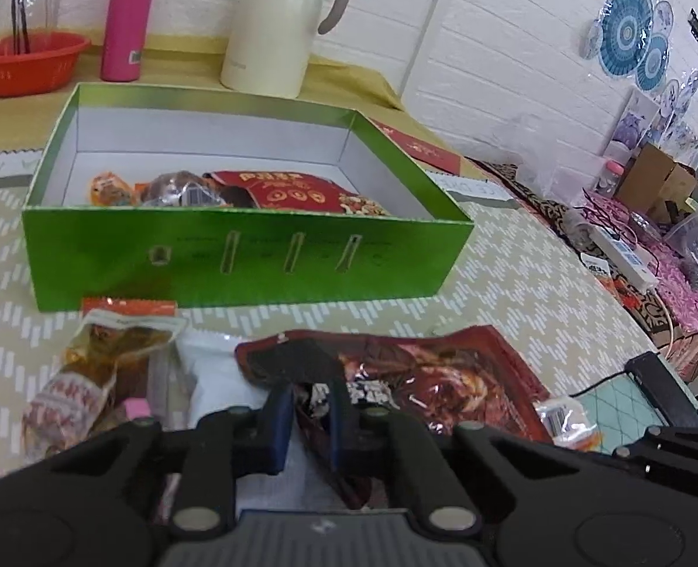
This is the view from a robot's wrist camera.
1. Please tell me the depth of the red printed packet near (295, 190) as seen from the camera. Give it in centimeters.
Its depth is about 31.7 cm.
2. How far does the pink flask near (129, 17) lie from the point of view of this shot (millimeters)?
About 457 mm.
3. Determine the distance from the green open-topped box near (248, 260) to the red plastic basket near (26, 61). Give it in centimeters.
My estimate is 42.7 cm.
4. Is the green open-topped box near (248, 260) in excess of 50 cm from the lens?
no
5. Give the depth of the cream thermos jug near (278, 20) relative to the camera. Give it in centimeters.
Depth: 53.0 cm.
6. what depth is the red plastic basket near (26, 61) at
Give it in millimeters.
358 mm.
